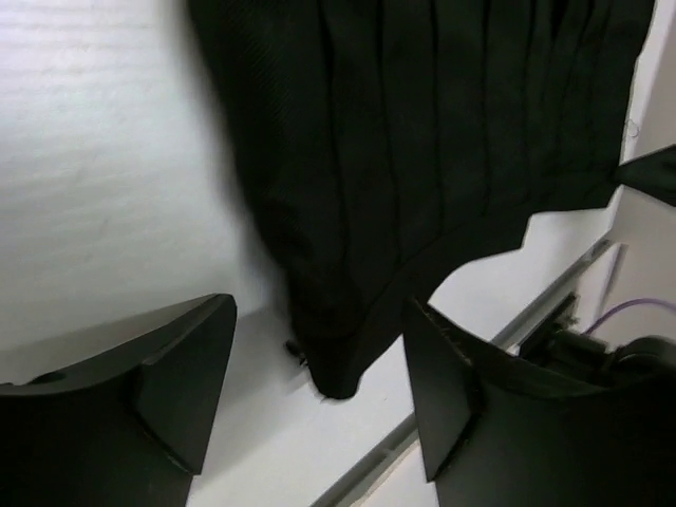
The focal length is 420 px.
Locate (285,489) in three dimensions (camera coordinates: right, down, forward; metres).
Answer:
(-0.024, 0.123, 0.219)

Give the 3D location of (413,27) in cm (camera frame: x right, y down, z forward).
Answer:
(3.3, -9.0, 16.1)

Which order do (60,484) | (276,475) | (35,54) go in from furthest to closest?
(276,475), (35,54), (60,484)

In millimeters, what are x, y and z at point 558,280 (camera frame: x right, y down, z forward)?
(274, 27, 494)

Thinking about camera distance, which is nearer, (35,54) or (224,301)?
(35,54)

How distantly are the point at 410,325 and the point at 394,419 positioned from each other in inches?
7.01

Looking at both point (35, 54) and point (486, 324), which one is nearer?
point (35, 54)

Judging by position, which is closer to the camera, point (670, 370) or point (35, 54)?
point (35, 54)

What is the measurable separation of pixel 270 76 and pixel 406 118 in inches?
3.02

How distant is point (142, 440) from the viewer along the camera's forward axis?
8.2cm

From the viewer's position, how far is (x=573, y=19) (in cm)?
27.1

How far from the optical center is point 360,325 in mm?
189

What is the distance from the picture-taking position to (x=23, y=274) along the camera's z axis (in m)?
0.10

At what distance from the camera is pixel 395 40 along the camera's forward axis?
157 millimetres

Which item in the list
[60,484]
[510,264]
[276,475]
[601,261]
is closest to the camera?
[60,484]

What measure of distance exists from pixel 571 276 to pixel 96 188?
571 mm

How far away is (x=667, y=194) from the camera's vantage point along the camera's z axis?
0.34 m

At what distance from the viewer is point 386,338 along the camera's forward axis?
21.5 cm

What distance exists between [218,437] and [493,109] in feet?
0.71

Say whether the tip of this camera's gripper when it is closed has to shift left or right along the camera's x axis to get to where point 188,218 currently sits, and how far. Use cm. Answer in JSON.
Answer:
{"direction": "left", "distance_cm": 3.9}

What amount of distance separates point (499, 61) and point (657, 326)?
696 millimetres

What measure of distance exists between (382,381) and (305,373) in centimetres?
7.6

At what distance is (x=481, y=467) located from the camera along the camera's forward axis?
2.79 inches

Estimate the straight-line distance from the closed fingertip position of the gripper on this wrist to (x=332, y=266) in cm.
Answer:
2.1

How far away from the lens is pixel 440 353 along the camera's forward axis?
0.315 feet

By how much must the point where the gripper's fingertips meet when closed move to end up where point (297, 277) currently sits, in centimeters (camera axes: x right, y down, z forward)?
(-0.7, -0.9, 0.5)

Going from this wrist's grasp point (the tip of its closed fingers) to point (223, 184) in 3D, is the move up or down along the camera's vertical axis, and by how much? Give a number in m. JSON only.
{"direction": "up", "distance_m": 0.041}
